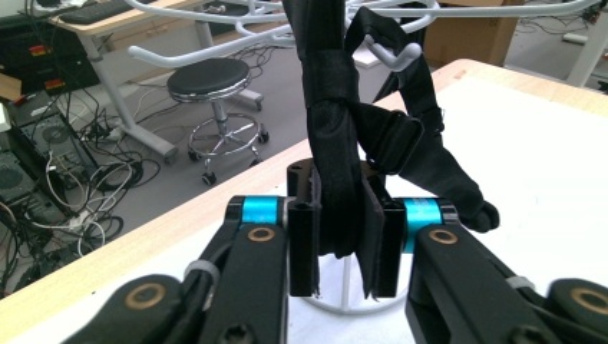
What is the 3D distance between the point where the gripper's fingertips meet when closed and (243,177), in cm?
30.6

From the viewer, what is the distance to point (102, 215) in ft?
4.19

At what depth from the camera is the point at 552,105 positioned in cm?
43.6

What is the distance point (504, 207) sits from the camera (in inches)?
12.14

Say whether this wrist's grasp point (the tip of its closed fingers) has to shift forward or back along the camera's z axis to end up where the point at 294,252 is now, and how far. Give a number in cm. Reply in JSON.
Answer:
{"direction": "back", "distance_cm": 3.4}

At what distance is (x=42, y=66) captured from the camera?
1.99 metres

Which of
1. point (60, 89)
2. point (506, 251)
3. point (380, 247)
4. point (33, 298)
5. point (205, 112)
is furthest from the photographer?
point (60, 89)

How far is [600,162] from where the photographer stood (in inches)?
13.52

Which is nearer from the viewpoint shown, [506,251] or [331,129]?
[331,129]

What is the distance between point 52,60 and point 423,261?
2.67 meters

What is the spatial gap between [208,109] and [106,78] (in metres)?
0.55

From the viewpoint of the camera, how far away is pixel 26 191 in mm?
1136

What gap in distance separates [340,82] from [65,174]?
5.466 feet

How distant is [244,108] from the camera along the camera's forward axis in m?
1.83

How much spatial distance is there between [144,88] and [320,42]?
95.70 inches

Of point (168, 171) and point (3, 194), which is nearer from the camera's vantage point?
point (3, 194)

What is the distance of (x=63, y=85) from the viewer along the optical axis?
2.10 metres

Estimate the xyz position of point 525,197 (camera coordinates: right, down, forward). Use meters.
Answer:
(0.226, 0.025, 0.315)

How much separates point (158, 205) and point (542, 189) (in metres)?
1.31

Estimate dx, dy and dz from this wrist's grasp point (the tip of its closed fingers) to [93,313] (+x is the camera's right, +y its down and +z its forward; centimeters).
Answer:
(-18.8, 11.2, 14.8)

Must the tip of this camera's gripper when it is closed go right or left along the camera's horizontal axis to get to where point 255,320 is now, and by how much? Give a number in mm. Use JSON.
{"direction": "left", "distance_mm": 17}

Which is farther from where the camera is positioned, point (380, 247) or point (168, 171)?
point (168, 171)

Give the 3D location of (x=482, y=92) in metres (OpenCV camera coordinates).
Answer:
(0.276, -0.123, 0.478)

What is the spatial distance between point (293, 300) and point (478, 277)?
223 mm

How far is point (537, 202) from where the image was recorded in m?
0.31

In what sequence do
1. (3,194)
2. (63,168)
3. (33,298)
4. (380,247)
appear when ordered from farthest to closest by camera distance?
1. (63,168)
2. (3,194)
3. (33,298)
4. (380,247)

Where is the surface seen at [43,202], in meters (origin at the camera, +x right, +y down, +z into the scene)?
(-1.011, 0.119, 1.197)
